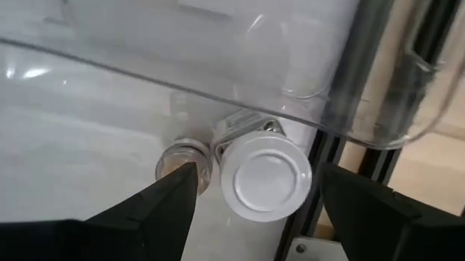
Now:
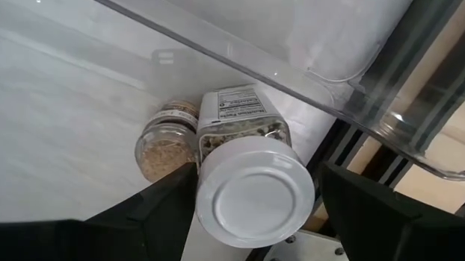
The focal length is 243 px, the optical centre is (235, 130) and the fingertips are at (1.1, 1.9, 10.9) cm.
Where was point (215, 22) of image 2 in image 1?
[206, 71]
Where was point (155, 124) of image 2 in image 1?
[170, 150]
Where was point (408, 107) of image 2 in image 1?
[376, 108]
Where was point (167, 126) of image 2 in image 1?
[179, 150]
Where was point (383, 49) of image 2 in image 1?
[338, 67]
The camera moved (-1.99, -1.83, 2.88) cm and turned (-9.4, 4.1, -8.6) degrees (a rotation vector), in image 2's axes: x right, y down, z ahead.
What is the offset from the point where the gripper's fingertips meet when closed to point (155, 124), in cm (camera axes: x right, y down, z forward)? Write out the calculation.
Match in image 1: (170, 150)
Lens distortion: small
Corrected for the turn = (170, 150) rotated by (9.4, -4.1, 8.6) degrees = (151, 99)
Parallax in y = 99 - 124 = -25 px
Pixels from centre = 99 - 130 = -31 px
Depth = (focal length · move down - pixels from centre · move ahead) / parallax = (243 · (-1.83) - (-31) · 2.88) / (-25) = (-444.69 - (-89.28)) / (-25) = -355.41 / (-25) = 14.2 cm
Right of the camera = (x - centre x) · depth / focal length = (155 - 235) · 14.2 / 243 = -4.7 cm
Down from the camera = (y - centre y) · depth / focal length = (124 - 130) · 14.2 / 243 = -0.4 cm
From the fingertips = (right, down, depth) - fingertips = (-4.7, -0.4, 14.2) - (1.1, 1.9, 10.9) = (-5.8, -2.3, 3.3) cm
Between the fingers? no
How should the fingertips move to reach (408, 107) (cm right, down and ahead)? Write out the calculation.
Match in image 1: (376, 108)
Lens distortion: small
Corrected for the turn = (376, 108) rotated by (9.4, -4.1, 8.6) degrees = (361, 89)
Parallax in x = 361 - 408 = -47 px
Pixels from centre = 361 - 235 = 126 px
Depth = (focal length · move right - pixels from centre · move ahead) / parallax = (243 · (-1.99) - 126 · 2.88) / (-47) = (-483.57 - 362.88) / (-47) = -846.45 / (-47) = 18.0 cm
Right of the camera ≈ 13.0 cm
Down from the camera ≈ -1.8 cm
From the fingertips = (right, down, depth) - fingertips = (13.0, -1.8, 18.0) - (1.1, 1.9, 10.9) = (11.9, -3.7, 7.1) cm
Between the fingers? no
